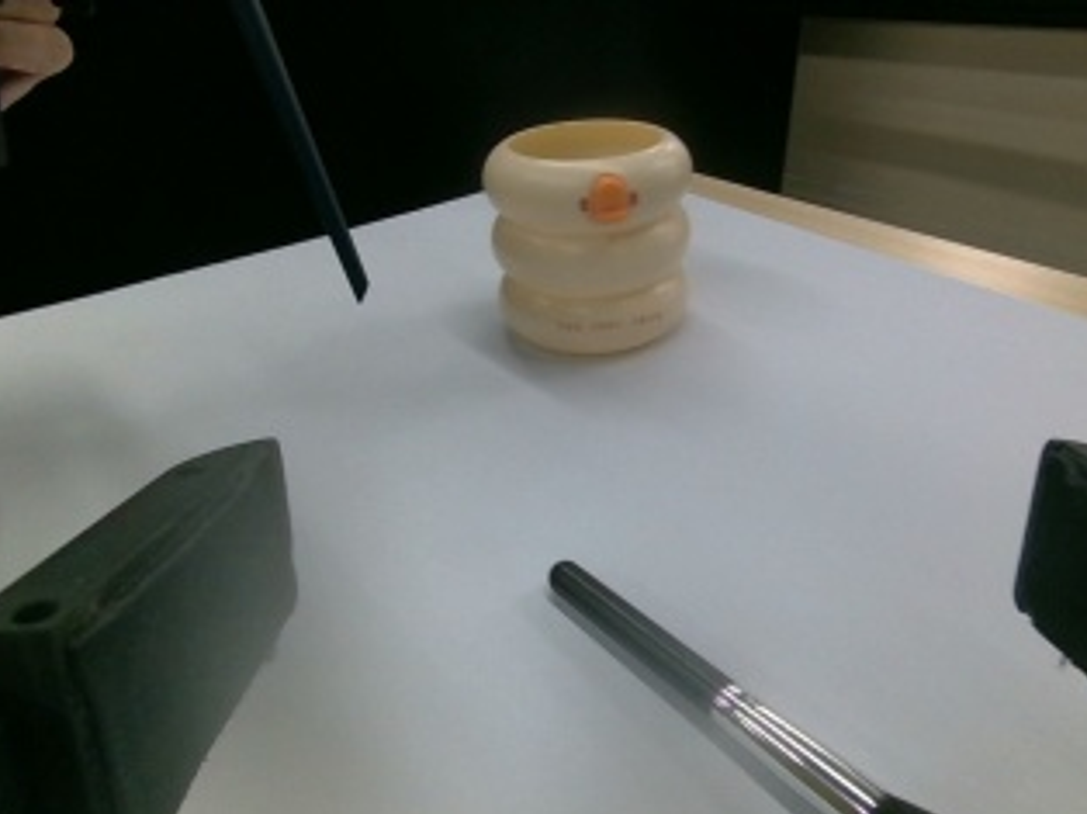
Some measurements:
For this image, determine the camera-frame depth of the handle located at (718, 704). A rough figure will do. 20cm.
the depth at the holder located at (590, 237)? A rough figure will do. 35cm.
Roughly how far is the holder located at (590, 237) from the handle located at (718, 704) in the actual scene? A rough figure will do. 22cm.
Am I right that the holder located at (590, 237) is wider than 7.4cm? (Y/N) Y.
